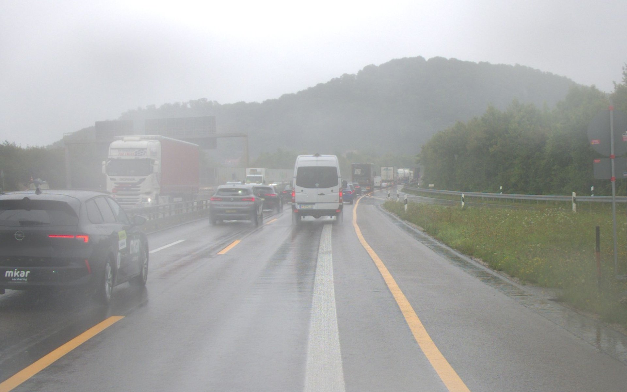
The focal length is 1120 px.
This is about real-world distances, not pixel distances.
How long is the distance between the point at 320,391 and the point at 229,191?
32.3 m

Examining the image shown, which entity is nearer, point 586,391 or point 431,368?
point 586,391

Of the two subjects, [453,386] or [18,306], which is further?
[18,306]

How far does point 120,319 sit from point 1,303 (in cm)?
135

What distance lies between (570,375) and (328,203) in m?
32.6

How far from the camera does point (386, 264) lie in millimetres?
21703

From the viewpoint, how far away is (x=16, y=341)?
12740 millimetres

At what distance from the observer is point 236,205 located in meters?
40.6

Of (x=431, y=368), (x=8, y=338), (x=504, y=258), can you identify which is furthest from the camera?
(x=504, y=258)

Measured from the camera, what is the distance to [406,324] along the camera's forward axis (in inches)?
486

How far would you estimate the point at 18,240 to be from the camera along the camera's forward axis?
12.8 metres

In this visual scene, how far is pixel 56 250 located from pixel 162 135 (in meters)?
48.1

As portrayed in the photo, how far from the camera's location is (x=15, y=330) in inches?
493

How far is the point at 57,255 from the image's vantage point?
12655 millimetres

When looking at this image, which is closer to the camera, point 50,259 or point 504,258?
point 50,259

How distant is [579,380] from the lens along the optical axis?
895 centimetres

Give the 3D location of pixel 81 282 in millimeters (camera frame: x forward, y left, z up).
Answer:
(12802, 2634, -1031)

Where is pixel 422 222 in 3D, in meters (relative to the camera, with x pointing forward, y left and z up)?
(44.54, -4.42, -1.20)

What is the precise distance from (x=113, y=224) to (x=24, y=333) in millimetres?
1567

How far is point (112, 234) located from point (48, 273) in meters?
0.88

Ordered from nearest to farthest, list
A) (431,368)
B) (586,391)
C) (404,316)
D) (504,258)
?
(586,391) < (431,368) < (404,316) < (504,258)

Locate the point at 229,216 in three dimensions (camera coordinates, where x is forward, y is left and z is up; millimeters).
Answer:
(40911, 3009, -873)

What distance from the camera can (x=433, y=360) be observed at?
987 cm
